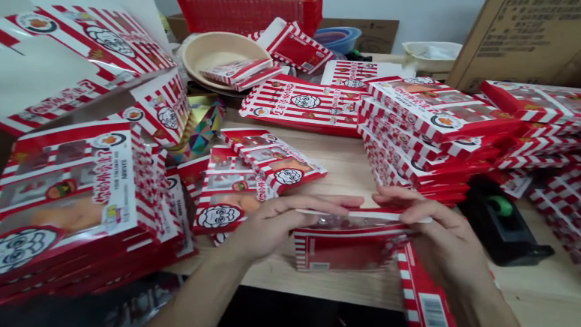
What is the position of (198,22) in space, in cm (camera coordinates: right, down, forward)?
(-31.9, -63.9, 71.5)

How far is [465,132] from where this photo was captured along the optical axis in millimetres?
282

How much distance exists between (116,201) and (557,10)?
699 mm

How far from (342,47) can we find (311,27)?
0.188m

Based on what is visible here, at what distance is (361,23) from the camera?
153.2cm

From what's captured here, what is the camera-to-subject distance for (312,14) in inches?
25.22

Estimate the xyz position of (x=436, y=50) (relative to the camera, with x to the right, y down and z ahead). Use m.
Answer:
(0.649, -0.655, 0.874)

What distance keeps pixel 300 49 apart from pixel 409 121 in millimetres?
557

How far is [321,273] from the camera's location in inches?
16.26

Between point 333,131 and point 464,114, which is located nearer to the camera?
point 464,114

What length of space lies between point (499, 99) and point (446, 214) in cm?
29.4

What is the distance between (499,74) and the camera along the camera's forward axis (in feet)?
1.267

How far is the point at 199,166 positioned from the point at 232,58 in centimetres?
47.8

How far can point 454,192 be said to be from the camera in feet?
1.397

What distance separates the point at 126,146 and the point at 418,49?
3.745ft

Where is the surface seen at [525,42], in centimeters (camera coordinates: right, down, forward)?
(40.5, -27.1, 31.8)

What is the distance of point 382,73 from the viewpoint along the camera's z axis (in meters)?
0.677

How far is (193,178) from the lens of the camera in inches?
20.50

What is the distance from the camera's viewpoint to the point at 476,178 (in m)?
0.424
